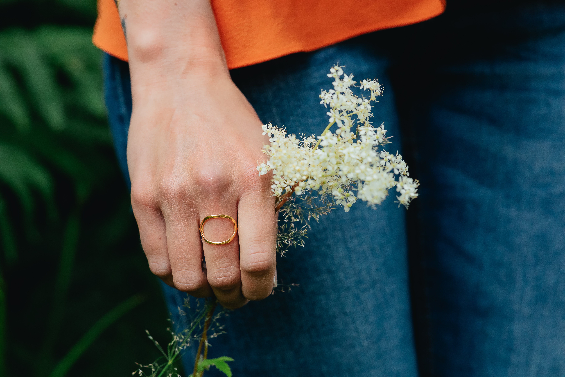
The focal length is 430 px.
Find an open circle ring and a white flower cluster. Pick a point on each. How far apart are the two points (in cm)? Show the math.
Open circle ring: pixel (215, 217), depth ≈ 22.6 cm
White flower cluster: pixel (339, 152), depth ≈ 20.7 cm
Gap in the image plane ≈ 7.0 cm
Depth gap = 22.6 - 20.7 = 1.9 cm
Straight-line distance = √(gap in the image plane² + depth gap²) = √(7.0² + 1.9²) = 7.3 cm
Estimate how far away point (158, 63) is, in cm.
25.0
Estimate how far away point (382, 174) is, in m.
0.202
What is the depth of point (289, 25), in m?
0.279
